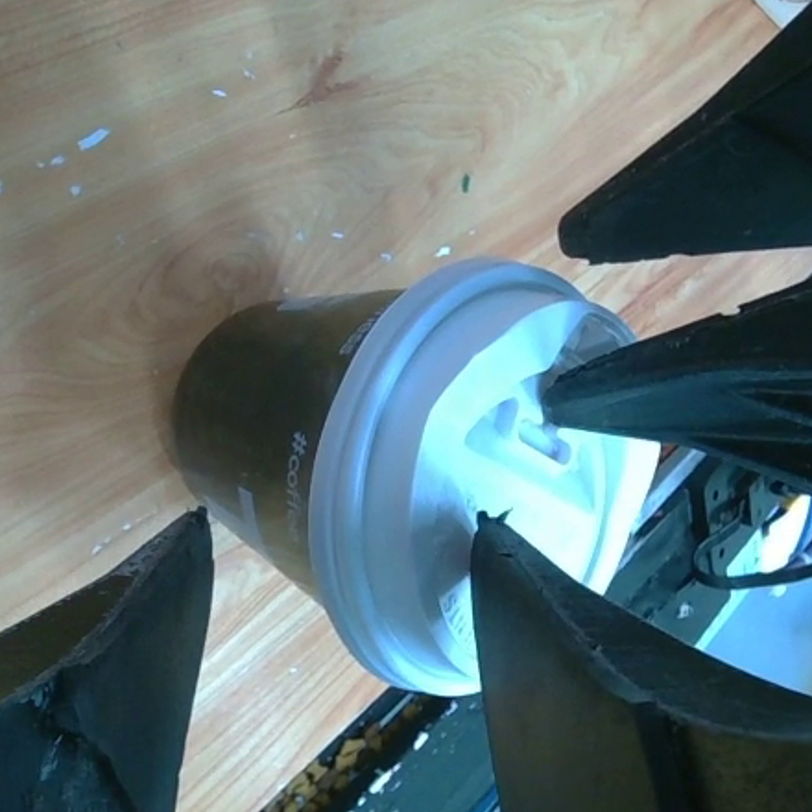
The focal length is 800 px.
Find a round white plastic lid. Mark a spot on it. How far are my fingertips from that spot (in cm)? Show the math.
Where the fingertips would meet: pixel (340, 531), depth ≈ 14.9 cm
Round white plastic lid: pixel (440, 447), depth ≈ 13.8 cm
Ahead = object depth - fingertip depth = 13.8 - 14.9 = -1.1 cm
Right of the fingertips ≈ 1.7 cm
Down from the fingertips ≈ -1.6 cm
Straight-line distance = √(ahead² + right² + down²) = √((-1.1)² + 1.7² + (-1.6)²) = 2.6 cm
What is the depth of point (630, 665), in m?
0.08
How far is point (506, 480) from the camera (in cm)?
15.0
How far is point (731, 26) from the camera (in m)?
0.37
